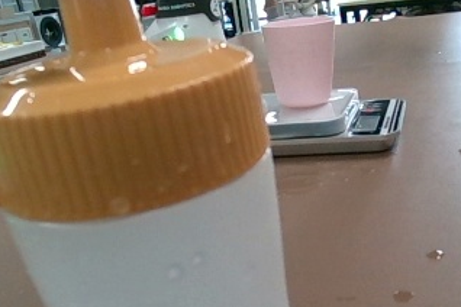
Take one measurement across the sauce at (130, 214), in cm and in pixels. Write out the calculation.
Real size ≈ 5.3 cm
Endpoints: (14, 241), (276, 182)
Size in the image = √((276 - 14)² + (241 - 182)²) = 269 px
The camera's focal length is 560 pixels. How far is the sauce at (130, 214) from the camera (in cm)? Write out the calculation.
Depth = focal length × real size / size in the image = 560 × 5.3 / 269 = 11.0 cm
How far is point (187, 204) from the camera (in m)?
0.100
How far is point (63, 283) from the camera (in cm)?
10.6
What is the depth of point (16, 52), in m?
1.881
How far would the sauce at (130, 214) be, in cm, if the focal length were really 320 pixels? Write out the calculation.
Depth = focal length × real size / size in the image = 320 × 5.3 / 269 = 6.3 cm
